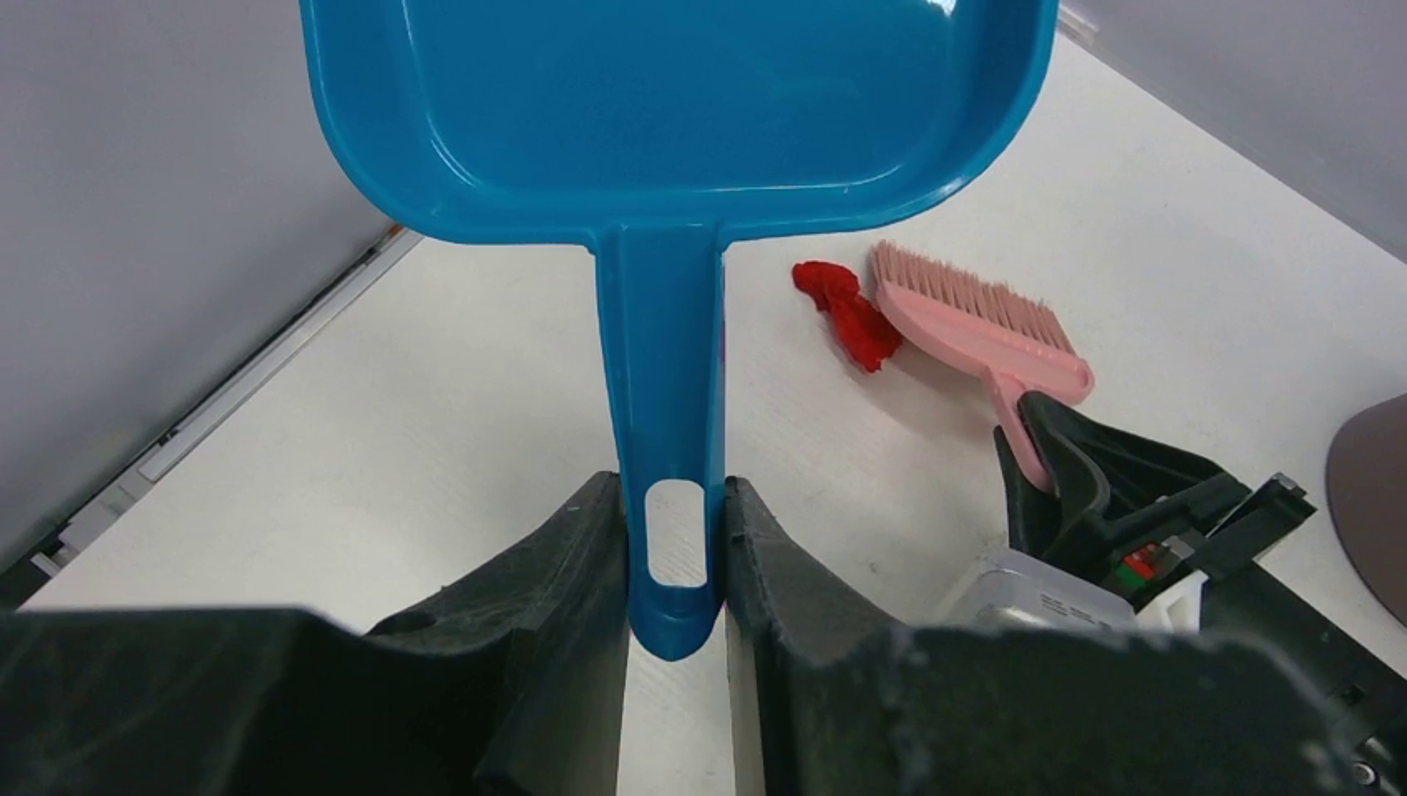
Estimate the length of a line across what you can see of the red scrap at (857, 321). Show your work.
True size: about 7.0 cm
Opposite edges: (810, 260), (885, 357)
Apparent size = sqrt((885 - 810)^2 + (357 - 260)^2) = 123 px
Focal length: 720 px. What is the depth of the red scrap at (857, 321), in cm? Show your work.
Depth = focal length * true size / apparent size = 720 * 7.0 / 123 = 41.0 cm
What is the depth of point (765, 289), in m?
0.411
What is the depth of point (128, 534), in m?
0.312
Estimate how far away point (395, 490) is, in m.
0.338
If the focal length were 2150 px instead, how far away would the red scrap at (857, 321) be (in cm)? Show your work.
Depth = focal length * true size / apparent size = 2150 * 7.0 / 123 = 122.4 cm
